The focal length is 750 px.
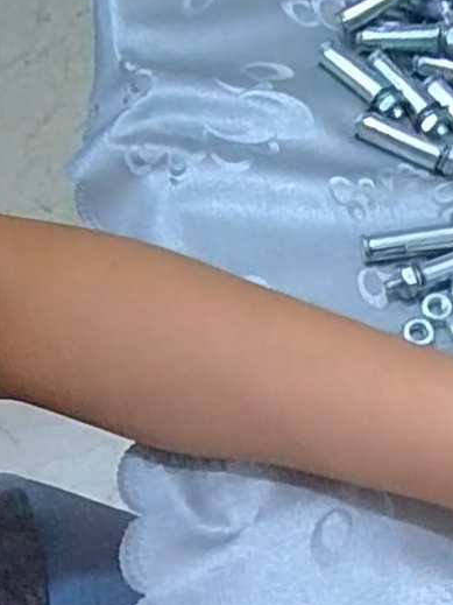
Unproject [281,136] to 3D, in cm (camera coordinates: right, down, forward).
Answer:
(2.6, -7.8, 36.9)

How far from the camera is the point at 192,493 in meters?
0.299

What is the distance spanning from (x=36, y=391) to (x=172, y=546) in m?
0.081

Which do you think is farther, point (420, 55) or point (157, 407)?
point (420, 55)

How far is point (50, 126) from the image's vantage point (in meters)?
1.353

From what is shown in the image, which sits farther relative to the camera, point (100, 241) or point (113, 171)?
point (113, 171)

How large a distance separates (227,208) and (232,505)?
134 millimetres

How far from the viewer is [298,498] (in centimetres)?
29.1

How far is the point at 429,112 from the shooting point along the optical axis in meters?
0.356

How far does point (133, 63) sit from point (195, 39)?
34 mm

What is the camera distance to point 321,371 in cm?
24.9

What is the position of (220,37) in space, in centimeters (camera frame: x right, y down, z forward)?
(-0.3, -13.4, 39.9)

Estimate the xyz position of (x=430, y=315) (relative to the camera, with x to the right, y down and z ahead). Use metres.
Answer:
(0.087, 0.006, 0.324)

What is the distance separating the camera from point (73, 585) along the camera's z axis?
0.476 m

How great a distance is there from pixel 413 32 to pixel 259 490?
0.231 metres

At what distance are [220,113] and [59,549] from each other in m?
0.291

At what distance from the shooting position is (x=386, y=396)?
0.784 feet

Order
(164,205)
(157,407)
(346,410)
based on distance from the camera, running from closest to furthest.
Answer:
(346,410) → (157,407) → (164,205)

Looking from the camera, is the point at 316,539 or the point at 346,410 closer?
the point at 346,410

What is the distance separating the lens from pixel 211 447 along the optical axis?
0.913ft

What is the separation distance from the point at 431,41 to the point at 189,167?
0.423ft

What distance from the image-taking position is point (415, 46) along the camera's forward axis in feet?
1.228

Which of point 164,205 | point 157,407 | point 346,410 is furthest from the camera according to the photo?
point 164,205
